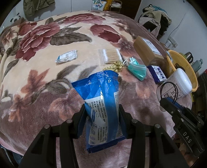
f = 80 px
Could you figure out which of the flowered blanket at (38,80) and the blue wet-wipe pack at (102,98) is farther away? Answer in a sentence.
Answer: Of the pair the flowered blanket at (38,80) and the blue wet-wipe pack at (102,98), the one farther out is the flowered blanket.
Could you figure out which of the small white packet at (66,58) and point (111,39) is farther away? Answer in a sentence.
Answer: Of the pair the small white packet at (66,58) and point (111,39), the one farther out is point (111,39).
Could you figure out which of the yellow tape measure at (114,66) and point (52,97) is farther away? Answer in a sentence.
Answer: Of the pair the yellow tape measure at (114,66) and point (52,97), the one farther out is the yellow tape measure at (114,66).
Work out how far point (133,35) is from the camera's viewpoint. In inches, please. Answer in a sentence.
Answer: Measured from the camera, point (133,35) is 17.7 inches away.
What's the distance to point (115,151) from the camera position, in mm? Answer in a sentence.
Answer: From the lens, point (115,151) is about 170 millimeters away.
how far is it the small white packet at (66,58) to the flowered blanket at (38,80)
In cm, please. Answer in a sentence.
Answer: The straight-line distance between the small white packet at (66,58) and the flowered blanket at (38,80) is 14.5 centimeters.
